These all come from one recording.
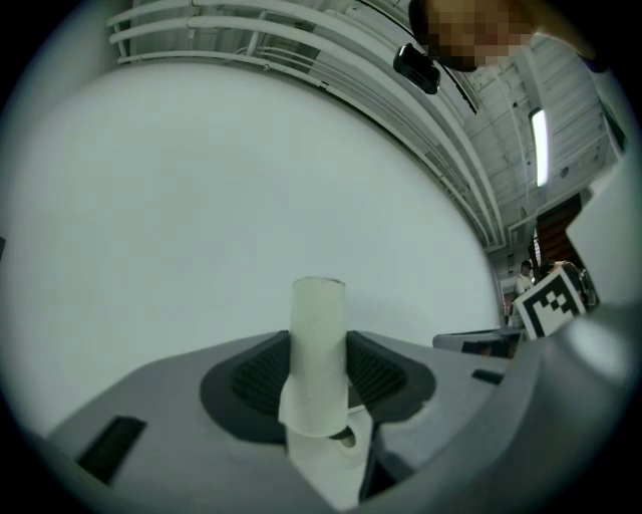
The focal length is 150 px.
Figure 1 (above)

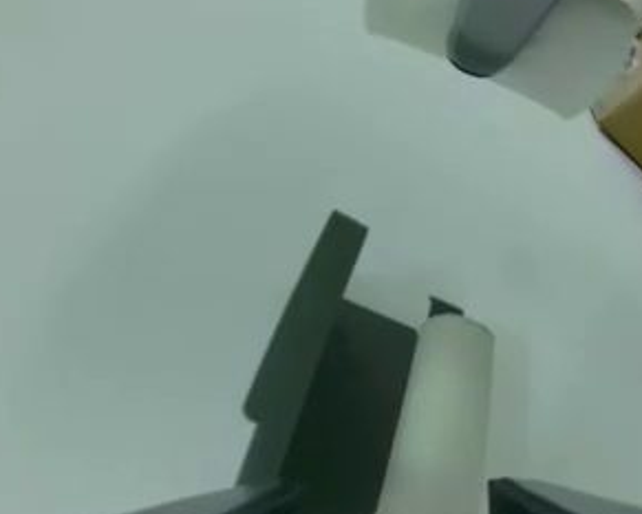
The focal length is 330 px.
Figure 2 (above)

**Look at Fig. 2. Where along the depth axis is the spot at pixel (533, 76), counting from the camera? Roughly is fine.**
0.11 m

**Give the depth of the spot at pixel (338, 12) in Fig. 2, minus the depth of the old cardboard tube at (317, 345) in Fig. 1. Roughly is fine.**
0.41 m

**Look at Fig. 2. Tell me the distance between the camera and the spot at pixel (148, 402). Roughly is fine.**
0.19 m

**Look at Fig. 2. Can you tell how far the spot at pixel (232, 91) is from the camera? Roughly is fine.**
0.34 m

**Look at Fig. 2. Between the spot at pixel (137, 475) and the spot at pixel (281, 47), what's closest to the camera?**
The spot at pixel (137, 475)

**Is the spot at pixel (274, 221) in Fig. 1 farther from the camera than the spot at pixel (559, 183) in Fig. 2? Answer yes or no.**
No

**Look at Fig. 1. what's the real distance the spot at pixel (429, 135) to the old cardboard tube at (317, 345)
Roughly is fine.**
1.72 m

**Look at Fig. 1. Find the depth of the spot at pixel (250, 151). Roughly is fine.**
0.31 m

